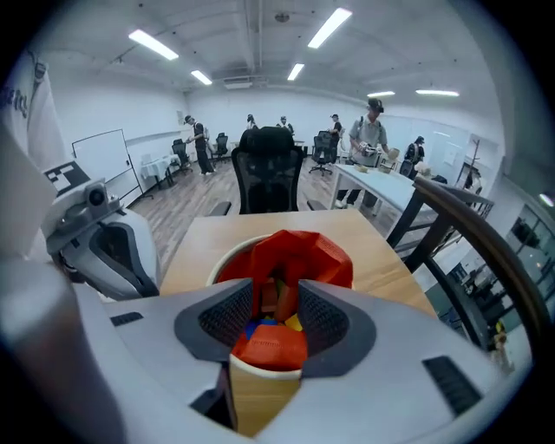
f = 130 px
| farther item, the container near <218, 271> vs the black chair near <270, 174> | black chair |
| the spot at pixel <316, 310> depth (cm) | 7.5 |
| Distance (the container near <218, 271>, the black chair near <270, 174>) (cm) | 86.0 |
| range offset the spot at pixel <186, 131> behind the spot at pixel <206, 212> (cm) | 186.9 |
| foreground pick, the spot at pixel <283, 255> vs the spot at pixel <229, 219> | spot at pixel <283, 255> |
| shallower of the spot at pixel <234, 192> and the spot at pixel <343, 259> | spot at pixel <343, 259> |
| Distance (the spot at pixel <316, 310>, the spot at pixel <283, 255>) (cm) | 12.3 |
